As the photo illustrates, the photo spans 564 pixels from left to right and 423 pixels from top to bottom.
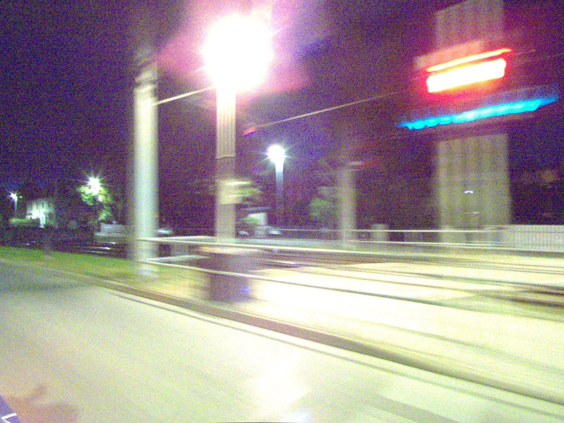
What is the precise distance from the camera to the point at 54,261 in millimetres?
11217

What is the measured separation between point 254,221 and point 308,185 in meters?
16.5

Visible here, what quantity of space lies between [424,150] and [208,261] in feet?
103

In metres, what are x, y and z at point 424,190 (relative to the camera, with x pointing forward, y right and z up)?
(20.04, 7.84, 1.12)

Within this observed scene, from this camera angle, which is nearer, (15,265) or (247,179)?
(15,265)

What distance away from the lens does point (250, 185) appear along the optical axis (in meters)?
29.2

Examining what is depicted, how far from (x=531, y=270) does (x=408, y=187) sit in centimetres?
1159

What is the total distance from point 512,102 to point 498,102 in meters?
0.13

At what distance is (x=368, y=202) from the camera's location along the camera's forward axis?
2145 cm

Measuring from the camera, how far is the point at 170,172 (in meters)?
33.9

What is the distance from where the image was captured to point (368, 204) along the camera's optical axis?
21.5 metres

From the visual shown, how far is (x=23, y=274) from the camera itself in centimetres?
910

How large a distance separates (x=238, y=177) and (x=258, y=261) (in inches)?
686

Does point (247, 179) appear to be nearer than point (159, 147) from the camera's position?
Yes

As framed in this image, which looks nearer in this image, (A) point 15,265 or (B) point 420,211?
(A) point 15,265

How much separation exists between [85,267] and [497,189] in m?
32.1

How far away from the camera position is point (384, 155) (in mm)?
21047

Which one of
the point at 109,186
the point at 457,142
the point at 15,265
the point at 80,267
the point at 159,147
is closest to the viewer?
the point at 80,267

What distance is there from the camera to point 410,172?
65.0 ft

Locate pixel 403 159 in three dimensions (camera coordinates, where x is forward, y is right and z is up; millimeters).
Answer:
(21750, 7275, 3019)

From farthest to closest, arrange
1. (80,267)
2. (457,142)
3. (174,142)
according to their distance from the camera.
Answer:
(457,142)
(174,142)
(80,267)

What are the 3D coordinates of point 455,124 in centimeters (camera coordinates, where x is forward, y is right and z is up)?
(402, 191, 93)

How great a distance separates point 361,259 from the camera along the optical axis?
1180 centimetres
